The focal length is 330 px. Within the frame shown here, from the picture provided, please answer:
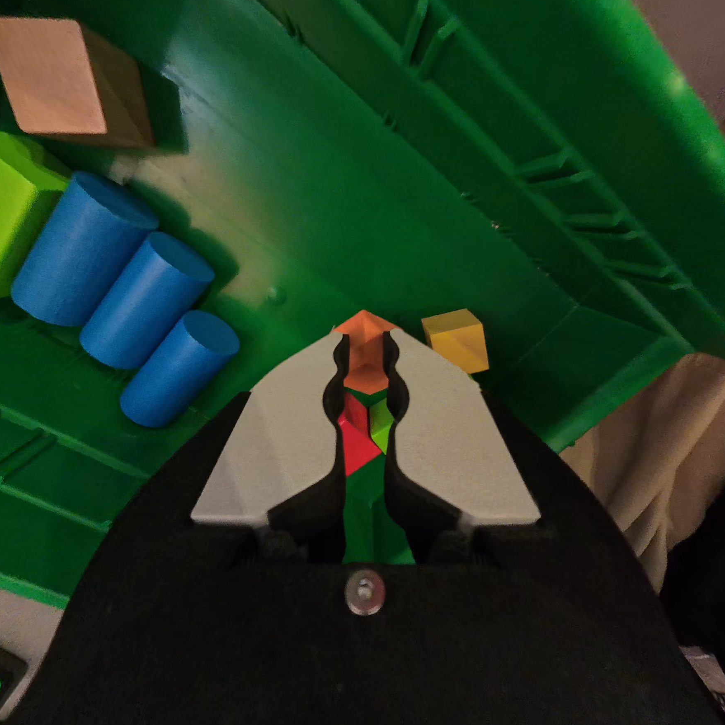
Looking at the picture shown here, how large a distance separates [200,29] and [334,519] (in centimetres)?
18.1

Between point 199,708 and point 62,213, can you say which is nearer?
point 199,708

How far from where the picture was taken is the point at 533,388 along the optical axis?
0.172 metres

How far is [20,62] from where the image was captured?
10.9 centimetres

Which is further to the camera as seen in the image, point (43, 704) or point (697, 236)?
point (697, 236)

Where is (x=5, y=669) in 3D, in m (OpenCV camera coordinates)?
(-0.345, 0.298, 0.329)

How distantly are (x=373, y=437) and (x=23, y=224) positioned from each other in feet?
0.563

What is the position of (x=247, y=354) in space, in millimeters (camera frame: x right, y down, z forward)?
(-64, -4, 187)

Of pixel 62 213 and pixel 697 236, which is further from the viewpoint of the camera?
pixel 62 213

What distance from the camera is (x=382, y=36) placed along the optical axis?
0.302ft

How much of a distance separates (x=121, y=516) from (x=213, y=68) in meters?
0.163

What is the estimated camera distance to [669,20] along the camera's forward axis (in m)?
0.128

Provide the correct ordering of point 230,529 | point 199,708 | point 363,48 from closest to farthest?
1. point 199,708
2. point 230,529
3. point 363,48

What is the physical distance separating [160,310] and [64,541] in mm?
96

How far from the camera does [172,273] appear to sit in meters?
0.139

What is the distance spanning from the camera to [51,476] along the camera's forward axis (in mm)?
139

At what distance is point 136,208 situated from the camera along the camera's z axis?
14.5 centimetres

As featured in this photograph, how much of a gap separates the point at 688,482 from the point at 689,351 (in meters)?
0.141

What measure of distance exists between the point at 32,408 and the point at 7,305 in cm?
6.9

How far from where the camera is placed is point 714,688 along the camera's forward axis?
27.9 centimetres

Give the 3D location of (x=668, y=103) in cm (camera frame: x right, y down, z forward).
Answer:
(5.3, -4.5, 5.7)

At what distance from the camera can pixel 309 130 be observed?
0.143 m

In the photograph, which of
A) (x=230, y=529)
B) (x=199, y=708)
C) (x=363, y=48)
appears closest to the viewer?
(x=199, y=708)
